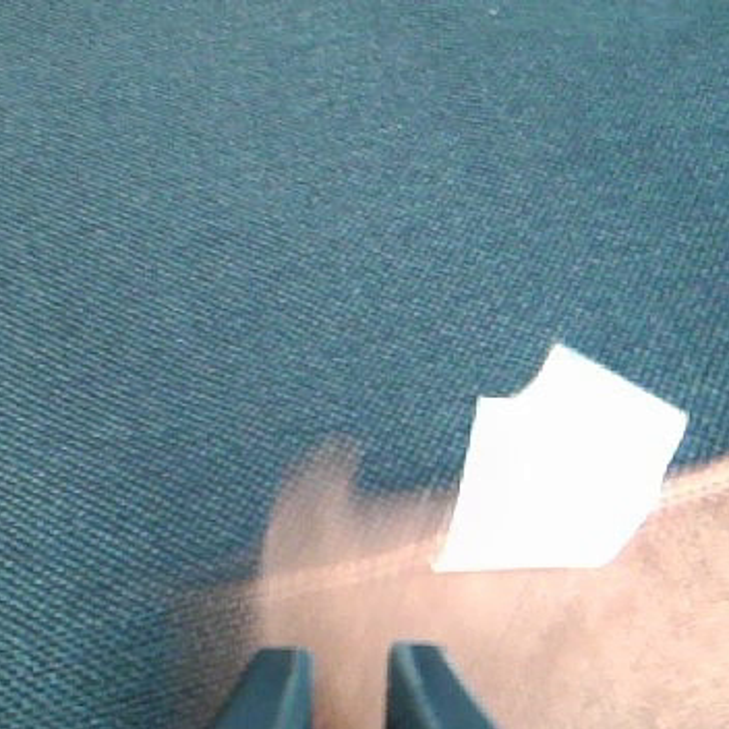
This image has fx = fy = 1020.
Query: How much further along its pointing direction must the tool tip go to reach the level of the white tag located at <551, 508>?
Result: 2.6 in
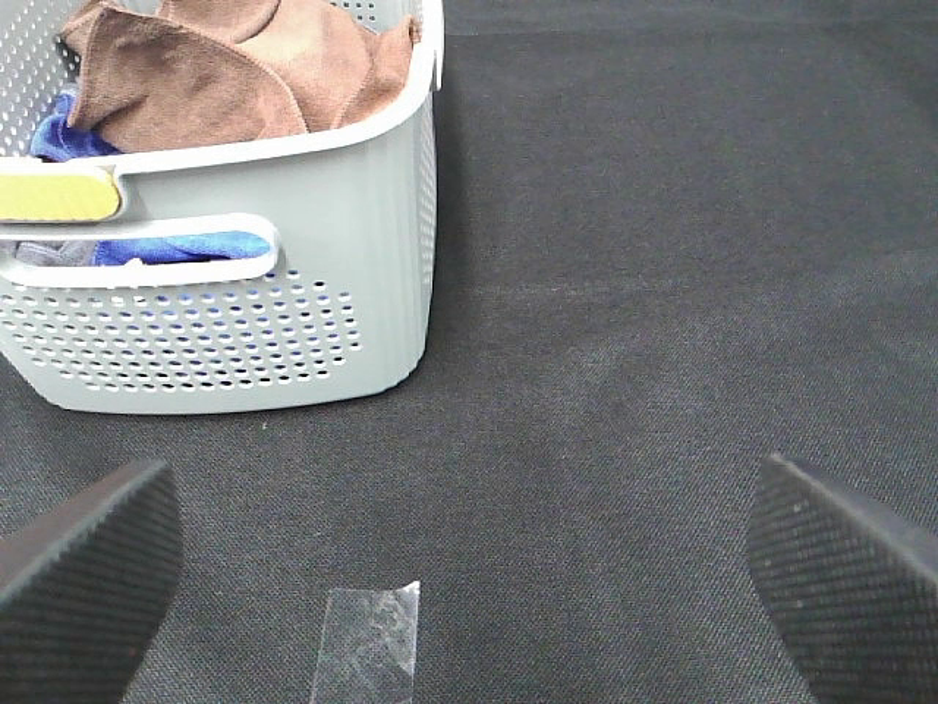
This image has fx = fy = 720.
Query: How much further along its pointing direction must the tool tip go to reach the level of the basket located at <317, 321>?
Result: 9.3 in
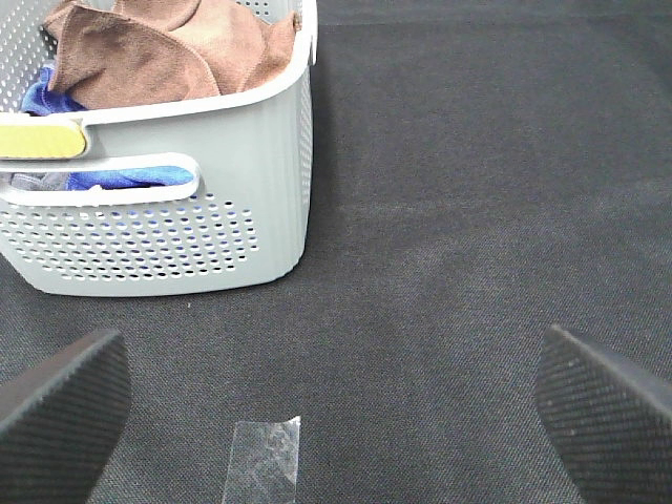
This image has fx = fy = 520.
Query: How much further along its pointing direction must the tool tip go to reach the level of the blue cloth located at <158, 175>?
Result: 7.9 in
